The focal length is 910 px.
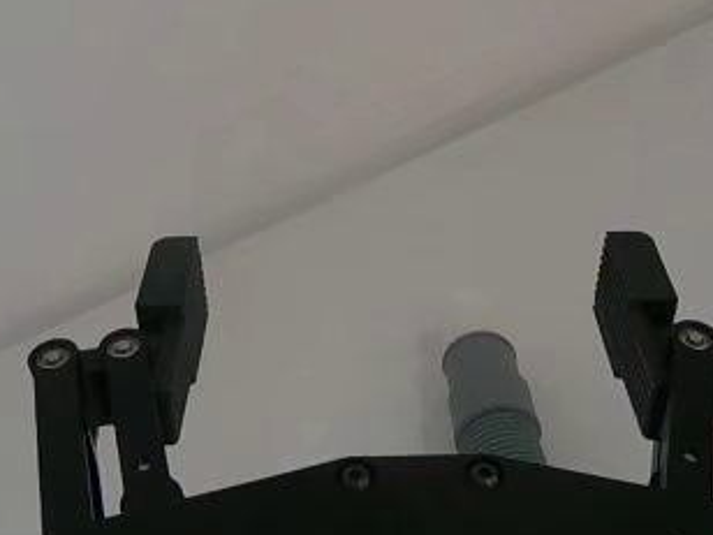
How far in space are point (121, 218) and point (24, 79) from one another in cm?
7.6

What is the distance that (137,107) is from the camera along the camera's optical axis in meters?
0.37

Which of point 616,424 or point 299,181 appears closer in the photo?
point 616,424

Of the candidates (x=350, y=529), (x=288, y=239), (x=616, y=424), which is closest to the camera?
(x=350, y=529)

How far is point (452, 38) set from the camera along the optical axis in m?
0.44

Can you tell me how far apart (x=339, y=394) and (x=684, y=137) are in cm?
21.3

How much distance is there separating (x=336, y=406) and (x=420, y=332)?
0.04 metres

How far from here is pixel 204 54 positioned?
1.219 ft

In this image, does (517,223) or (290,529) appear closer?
(290,529)

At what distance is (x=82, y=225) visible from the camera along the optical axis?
0.38 m

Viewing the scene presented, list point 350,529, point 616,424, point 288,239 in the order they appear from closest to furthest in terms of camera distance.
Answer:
point 350,529 < point 616,424 < point 288,239

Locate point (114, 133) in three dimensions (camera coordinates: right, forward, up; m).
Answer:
(-0.098, 0.368, 0.055)

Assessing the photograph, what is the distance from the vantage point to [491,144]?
444mm

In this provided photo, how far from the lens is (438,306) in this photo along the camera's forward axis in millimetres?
356

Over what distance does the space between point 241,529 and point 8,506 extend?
9.52 inches

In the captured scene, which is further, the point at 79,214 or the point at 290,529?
the point at 79,214

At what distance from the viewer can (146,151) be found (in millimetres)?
380

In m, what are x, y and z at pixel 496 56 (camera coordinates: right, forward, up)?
(0.072, 0.456, 0.108)

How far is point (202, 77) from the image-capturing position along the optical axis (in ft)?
1.23

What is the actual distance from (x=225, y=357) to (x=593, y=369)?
0.14m

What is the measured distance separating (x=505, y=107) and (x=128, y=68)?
20.7 centimetres

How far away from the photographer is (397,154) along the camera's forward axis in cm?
45.2

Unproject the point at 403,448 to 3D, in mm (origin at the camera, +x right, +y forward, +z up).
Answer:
(16, 306, -58)
